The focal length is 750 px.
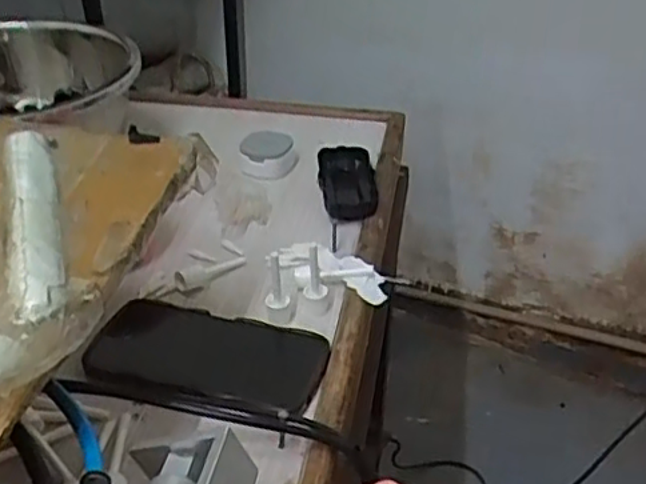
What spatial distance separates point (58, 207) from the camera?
0.432m

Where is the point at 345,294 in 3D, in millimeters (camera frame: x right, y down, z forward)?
(18, 43, 613)

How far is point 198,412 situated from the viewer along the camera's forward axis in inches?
18.51

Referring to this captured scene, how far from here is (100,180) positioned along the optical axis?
1.525ft

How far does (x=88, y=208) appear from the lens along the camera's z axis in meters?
0.440

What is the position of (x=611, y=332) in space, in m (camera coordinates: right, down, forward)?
(0.611, 0.192, 1.554)

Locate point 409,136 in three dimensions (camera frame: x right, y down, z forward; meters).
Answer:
(0.183, -0.224, 1.578)

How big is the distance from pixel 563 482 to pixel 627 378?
1.171 feet

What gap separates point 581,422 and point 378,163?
0.837 meters

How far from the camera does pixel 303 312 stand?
0.592m

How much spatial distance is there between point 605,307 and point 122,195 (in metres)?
1.302

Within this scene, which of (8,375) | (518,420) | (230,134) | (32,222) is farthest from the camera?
(518,420)

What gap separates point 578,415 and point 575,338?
0.762 ft

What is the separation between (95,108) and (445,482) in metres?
0.998

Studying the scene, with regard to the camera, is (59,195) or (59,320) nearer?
(59,320)

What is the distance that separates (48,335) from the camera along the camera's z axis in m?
0.350

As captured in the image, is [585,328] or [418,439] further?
[585,328]

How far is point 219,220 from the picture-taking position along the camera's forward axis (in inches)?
28.01

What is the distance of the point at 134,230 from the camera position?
16.91 inches

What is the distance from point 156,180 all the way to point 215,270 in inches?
7.91

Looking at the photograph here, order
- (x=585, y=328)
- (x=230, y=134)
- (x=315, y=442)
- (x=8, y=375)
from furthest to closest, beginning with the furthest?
(x=585, y=328)
(x=230, y=134)
(x=315, y=442)
(x=8, y=375)

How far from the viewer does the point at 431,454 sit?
1410 millimetres

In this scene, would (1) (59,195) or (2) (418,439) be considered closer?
(1) (59,195)
